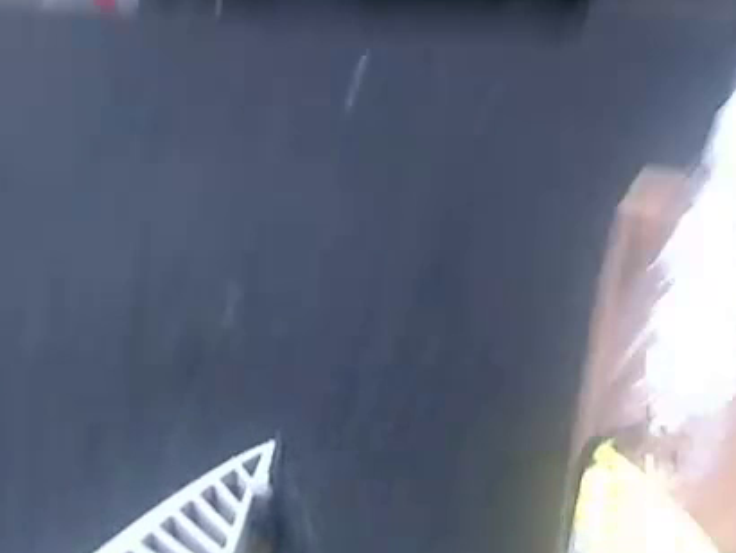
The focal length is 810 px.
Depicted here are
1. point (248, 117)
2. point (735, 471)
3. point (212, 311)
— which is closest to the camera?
point (735, 471)

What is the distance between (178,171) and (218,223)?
0.047 metres

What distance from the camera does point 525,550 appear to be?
1.048 ft

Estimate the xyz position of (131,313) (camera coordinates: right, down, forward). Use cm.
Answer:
(-11.7, 1.8, 40.3)

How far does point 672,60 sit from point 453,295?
19.4cm

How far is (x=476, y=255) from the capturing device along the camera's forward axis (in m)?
0.399

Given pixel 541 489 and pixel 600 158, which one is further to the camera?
pixel 600 158

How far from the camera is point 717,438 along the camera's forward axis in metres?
0.339

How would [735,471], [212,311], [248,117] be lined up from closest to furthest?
1. [735,471]
2. [212,311]
3. [248,117]

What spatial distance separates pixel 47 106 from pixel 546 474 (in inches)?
14.48

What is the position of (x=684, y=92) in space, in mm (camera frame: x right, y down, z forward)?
(170, -98, 446)

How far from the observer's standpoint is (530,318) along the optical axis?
0.376m

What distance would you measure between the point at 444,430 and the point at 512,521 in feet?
0.158

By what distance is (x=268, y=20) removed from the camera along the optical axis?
52.2cm

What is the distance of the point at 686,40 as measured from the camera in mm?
468

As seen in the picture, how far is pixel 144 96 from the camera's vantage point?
0.497m

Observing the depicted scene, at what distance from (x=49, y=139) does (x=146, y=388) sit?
19.0 cm

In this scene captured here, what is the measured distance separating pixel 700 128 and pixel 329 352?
0.228 m

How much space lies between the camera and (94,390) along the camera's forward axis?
0.381 meters

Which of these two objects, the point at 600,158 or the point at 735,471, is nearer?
the point at 735,471

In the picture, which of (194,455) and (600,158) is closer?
(194,455)

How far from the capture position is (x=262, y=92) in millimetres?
485

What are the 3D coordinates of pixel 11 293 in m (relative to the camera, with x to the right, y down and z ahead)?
(-0.183, 0.009, 0.421)
